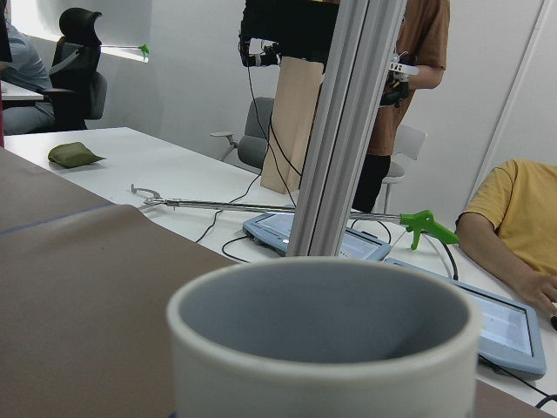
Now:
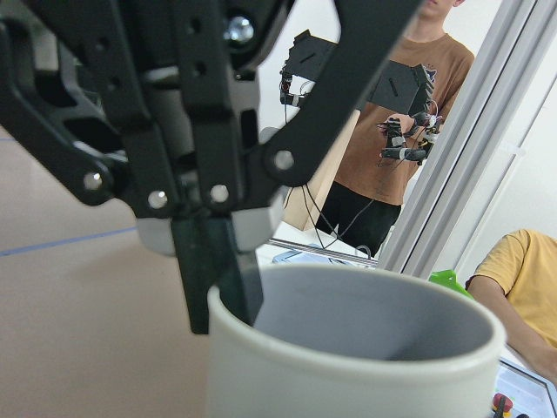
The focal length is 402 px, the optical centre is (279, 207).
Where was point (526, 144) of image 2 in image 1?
[522, 69]
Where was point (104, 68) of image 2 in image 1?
moved
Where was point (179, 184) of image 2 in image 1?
moved
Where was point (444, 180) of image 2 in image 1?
[339, 113]
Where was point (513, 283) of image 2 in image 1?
[504, 215]
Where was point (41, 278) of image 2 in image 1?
out of view
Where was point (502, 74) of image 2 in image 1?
out of view
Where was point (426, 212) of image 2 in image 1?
[329, 149]
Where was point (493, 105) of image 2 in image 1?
[372, 25]
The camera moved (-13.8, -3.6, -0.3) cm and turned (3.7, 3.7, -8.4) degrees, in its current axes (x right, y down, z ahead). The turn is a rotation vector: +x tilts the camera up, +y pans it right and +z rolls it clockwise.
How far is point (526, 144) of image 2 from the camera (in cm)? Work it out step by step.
In image 1: (522, 69)
Lens distortion: small
Corrected for the turn = (522, 69) rotated by (-3.7, -3.7, 8.4) degrees = (499, 135)
Parallax in x = 499 − 526 = -27 px
Pixels from centre = 499 − 279 = 220 px
Depth = (focal length × move right − pixels from centre × move ahead) ÷ parallax = (402 × (-13.8) − 220 × (-0.3)) ÷ (-27) = (-5547.6 − (-66)) ÷ (-27) = -5481.6 ÷ (-27) = 203.0 cm
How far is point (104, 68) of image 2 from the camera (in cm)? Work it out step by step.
In image 1: it moved, so can't triangulate
Estimated depth ≈ 10.1 cm
